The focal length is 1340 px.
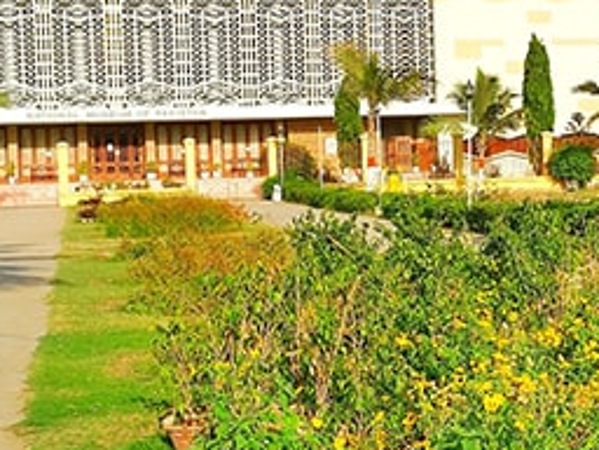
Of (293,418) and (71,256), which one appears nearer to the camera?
(293,418)

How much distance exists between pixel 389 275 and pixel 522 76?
1818 inches

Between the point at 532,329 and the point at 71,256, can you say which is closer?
the point at 532,329

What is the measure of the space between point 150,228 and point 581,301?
1407 centimetres

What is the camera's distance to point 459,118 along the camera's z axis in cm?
5012

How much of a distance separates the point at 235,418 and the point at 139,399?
3174mm

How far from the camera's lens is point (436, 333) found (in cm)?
566

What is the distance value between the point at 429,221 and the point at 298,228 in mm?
1508

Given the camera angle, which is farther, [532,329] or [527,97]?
[527,97]

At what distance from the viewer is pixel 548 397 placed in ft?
13.9

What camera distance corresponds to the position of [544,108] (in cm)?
4802

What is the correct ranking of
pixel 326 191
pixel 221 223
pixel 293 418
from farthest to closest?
pixel 326 191, pixel 221 223, pixel 293 418

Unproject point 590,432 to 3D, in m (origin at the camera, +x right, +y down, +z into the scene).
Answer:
(0.86, 0.61, 3.93)

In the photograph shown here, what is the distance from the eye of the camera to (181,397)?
19.9 ft

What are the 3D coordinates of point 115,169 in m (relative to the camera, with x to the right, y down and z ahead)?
(-6.94, -2.13, 52.44)

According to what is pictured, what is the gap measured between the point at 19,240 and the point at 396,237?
18.9 metres

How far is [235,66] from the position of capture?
5233 cm

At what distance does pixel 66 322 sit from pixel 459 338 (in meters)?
7.52

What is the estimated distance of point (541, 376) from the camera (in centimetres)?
453

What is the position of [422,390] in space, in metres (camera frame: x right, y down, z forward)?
(0.45, 0.60, 4.93)

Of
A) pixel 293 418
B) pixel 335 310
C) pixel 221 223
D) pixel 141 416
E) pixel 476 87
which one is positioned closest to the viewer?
pixel 293 418

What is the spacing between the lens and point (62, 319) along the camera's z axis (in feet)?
41.2

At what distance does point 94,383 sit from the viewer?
28.8 ft
